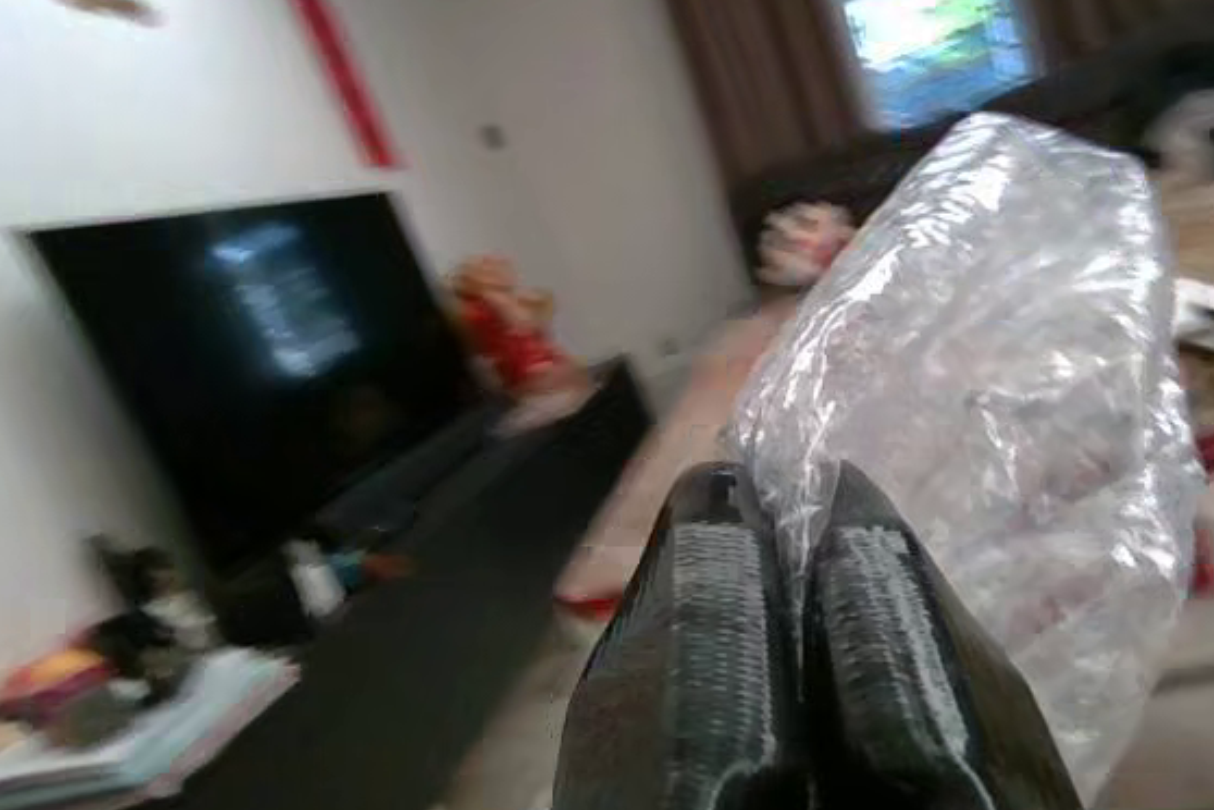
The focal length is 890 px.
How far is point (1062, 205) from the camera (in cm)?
13.6
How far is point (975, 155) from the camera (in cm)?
13.7
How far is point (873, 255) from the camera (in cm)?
12.0
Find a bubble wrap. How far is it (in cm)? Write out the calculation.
Location: (980, 358)
Edge pixels: (830, 274), (1191, 540)
Span in pixels = sqrt((1191 - 830)^2 + (540 - 274)^2) = 448 px
Real span: about 6.0 cm
Distance = focal length * real span / span in pixels = 890 * 6.0 / 448 = 11.9 cm
